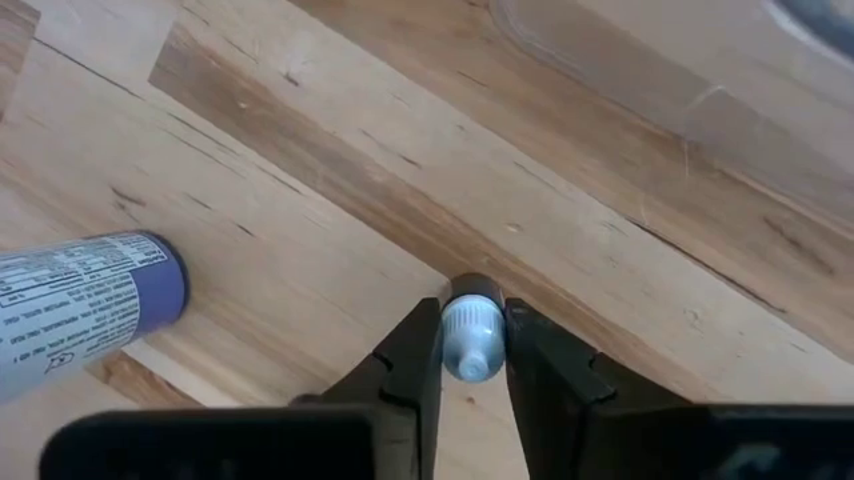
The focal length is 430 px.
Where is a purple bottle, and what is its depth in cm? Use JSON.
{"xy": [80, 307], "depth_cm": 10.7}
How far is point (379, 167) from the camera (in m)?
0.13
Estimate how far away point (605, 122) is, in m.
0.12
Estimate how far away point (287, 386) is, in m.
0.15
